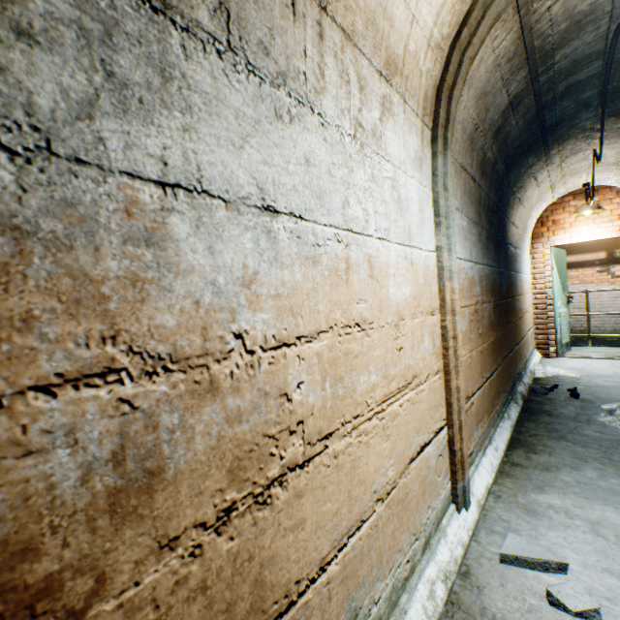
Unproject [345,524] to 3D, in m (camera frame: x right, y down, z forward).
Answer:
(0.11, 0.67, 0.97)

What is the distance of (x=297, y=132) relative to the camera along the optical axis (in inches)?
34.5

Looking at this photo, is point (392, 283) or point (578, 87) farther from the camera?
point (578, 87)

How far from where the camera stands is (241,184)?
2.35 feet

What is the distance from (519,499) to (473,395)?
68 cm

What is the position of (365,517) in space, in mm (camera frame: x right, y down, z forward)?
(191, 713, 1063)

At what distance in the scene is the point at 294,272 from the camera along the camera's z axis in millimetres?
838

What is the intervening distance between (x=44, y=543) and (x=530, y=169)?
16.5 feet

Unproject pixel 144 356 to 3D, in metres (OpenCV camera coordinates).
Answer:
(-0.29, 0.08, 0.54)

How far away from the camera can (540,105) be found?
2.70 meters

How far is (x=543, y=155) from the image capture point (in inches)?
147

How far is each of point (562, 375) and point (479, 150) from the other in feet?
13.3

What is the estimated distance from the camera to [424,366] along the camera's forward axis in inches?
60.9

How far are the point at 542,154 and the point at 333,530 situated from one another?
4581 mm

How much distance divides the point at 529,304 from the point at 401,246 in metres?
5.57

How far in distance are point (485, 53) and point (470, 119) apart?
359 millimetres

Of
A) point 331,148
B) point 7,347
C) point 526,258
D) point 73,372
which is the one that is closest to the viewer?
point 7,347

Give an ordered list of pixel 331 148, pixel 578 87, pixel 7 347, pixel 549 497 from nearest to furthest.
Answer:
pixel 7 347
pixel 331 148
pixel 549 497
pixel 578 87

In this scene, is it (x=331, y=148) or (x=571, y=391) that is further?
(x=571, y=391)

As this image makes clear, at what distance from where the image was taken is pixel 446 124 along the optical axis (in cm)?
175

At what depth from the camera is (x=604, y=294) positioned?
8.88m

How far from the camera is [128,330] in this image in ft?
1.70

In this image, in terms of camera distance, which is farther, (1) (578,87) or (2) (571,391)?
(2) (571,391)
